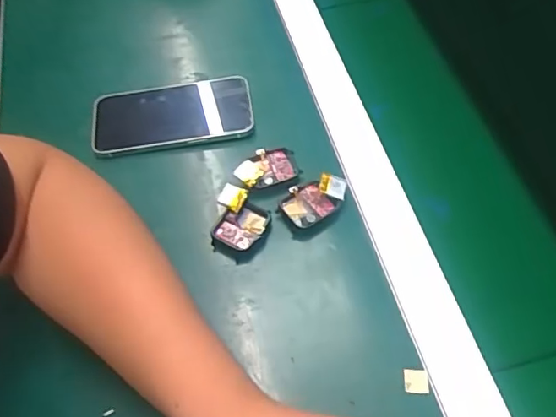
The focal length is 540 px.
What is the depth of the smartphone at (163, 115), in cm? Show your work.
Edges: (91, 129), (252, 106)
Real span across the view ≈ 15.1 cm
Apparent span = √((252 - 91)² + (129 - 106)²) = 163 px
Depth = focal length × real span / apparent span = 540 × 15.1 / 163 = 50.0 cm
